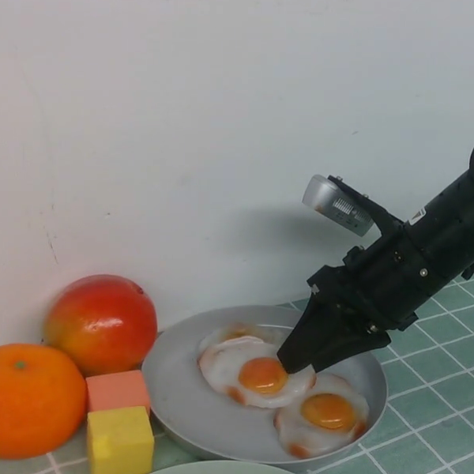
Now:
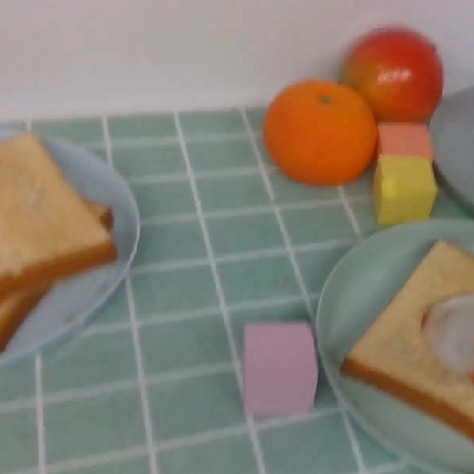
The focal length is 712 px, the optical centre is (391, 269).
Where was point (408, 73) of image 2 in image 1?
[114, 320]
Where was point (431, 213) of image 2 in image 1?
[153, 465]
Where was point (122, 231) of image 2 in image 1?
out of view
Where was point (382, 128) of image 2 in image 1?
[91, 382]
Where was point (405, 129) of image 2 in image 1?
[116, 379]
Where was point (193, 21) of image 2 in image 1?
out of view
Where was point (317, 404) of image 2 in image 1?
out of view
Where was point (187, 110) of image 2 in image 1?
out of view
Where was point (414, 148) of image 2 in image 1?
[127, 399]
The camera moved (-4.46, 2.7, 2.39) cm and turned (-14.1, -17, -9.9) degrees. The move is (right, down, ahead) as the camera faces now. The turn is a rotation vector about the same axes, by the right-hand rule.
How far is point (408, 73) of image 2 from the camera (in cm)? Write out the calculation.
Match in image 1: (114, 320)
Lens distortion: small
Corrected for the turn = (114, 320) rotated by (14.1, 17, 9.9) degrees = (346, 117)
Shift in x = 346 − 408 = -62 px
Pixels from centre = 346 − 391 = -45 px
Depth = (focal length × move right − pixels from centre × move ahead) ÷ shift = (712 × (-4.46) − (-45) × 2.39) ÷ (-62) = (-3175.52 − (-107.55)) ÷ (-62) = -3067.97 ÷ (-62) = 49.5 cm
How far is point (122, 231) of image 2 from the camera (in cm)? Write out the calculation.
Match in image 1: out of view, so can't triangulate
Depth by eye ≈ 42.0 cm
